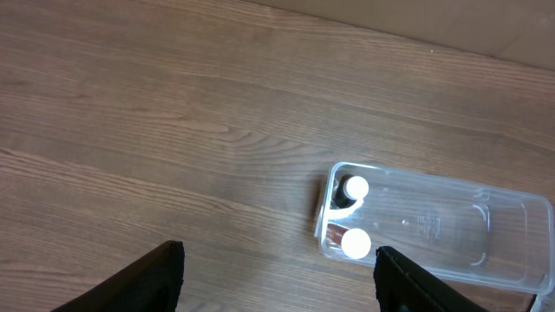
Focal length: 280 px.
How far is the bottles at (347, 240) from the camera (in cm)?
32.3
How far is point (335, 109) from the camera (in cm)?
51.2
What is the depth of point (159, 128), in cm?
48.7
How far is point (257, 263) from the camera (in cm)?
45.3
